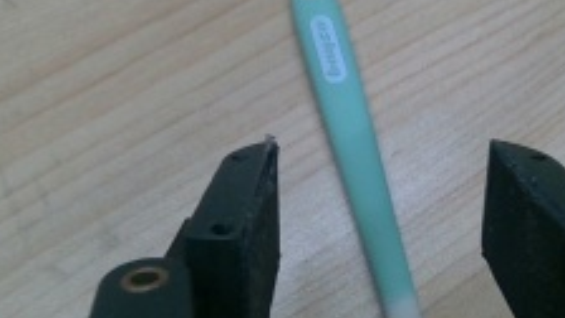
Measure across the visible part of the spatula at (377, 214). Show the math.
Real size ≈ 1.1 cm
Edge pixels: (354, 221), (393, 210)
Size in the image = √((393 − 354)² + (221 − 210)²) = 41 px
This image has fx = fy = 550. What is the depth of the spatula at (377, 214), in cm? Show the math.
Distance = focal length × real size / size in the image = 550 × 1.1 / 41 = 14.8 cm
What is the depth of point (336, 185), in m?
0.157
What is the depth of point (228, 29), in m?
0.177
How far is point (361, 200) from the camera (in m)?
0.150
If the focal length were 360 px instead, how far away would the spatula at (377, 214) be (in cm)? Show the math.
Distance = focal length × real size / size in the image = 360 × 1.1 / 41 = 9.7 cm
